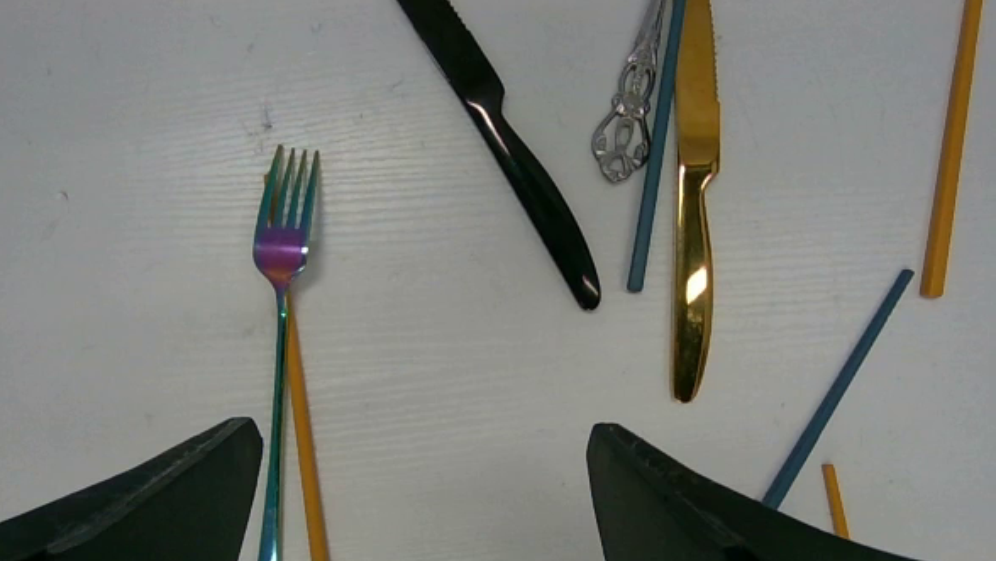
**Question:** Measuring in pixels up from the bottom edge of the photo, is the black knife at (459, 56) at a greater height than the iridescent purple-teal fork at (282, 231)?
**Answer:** yes

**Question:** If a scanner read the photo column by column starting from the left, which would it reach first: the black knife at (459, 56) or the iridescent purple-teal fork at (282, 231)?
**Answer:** the iridescent purple-teal fork

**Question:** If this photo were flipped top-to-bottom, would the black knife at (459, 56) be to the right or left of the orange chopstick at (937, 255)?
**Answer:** left

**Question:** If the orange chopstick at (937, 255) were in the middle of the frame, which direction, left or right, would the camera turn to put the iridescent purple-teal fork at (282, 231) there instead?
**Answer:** left

